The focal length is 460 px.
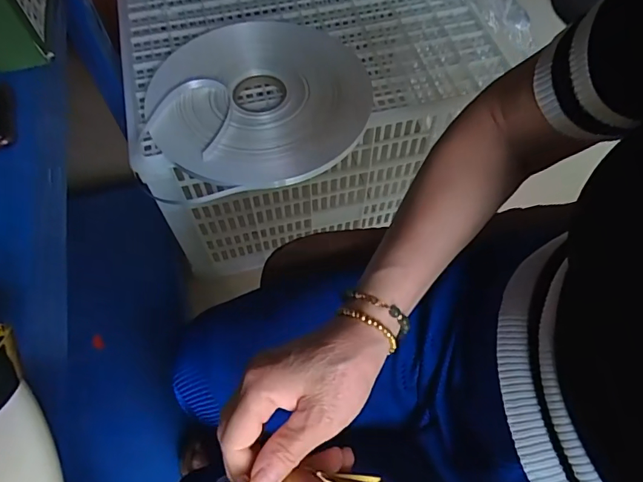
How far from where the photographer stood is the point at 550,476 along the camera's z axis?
0.29m

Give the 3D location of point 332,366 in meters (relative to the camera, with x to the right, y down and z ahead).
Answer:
(0.006, 0.072, 0.264)

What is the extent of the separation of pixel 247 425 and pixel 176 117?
586 millimetres

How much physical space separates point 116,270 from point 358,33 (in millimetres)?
663

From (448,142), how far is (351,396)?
0.624 ft

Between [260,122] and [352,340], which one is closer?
[352,340]

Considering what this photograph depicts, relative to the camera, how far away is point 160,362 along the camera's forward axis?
90.6cm

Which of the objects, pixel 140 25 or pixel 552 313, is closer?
pixel 552 313

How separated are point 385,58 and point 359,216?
0.33 meters

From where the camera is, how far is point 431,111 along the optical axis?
2.494 feet

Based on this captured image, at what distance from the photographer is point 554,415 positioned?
29.5cm

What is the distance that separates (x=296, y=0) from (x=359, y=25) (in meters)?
0.15

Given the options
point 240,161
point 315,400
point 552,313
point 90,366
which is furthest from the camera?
point 90,366

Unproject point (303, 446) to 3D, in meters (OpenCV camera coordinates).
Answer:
(-0.010, 0.116, 0.259)

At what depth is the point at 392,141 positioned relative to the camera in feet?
2.64

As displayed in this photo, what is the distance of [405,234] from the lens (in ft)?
1.03

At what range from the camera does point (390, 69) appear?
0.83 metres

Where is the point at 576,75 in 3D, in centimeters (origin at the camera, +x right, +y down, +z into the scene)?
(14.4, -9.4, 26.0)

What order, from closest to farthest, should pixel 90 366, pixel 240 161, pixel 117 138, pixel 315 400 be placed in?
pixel 315 400 → pixel 240 161 → pixel 90 366 → pixel 117 138

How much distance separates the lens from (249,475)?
26.1 cm

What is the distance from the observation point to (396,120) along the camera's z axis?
0.75m

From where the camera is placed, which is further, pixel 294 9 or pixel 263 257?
pixel 263 257

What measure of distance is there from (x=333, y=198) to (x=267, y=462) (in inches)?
27.79
